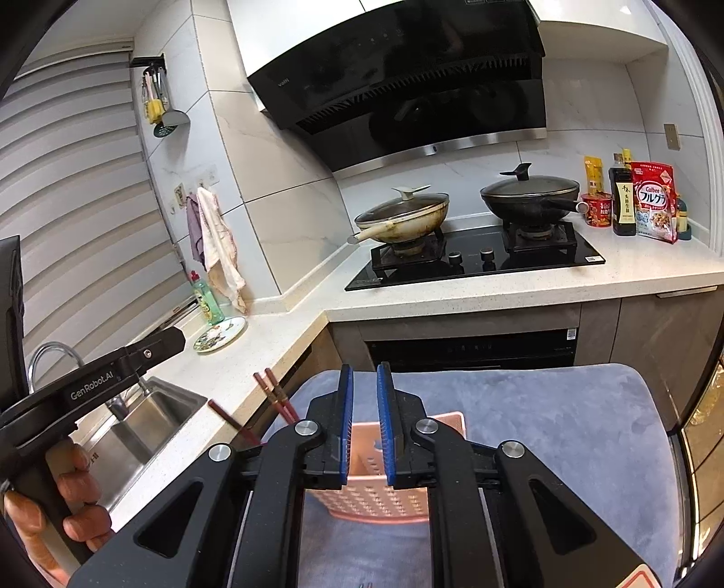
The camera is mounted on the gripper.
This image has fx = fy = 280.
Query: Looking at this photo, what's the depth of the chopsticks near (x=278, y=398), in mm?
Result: 284 mm
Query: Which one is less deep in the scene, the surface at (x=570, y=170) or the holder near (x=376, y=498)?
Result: The holder near (x=376, y=498)
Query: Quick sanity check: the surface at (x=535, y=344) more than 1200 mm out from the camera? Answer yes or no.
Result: No
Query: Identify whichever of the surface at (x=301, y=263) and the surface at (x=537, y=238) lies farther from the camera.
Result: The surface at (x=301, y=263)
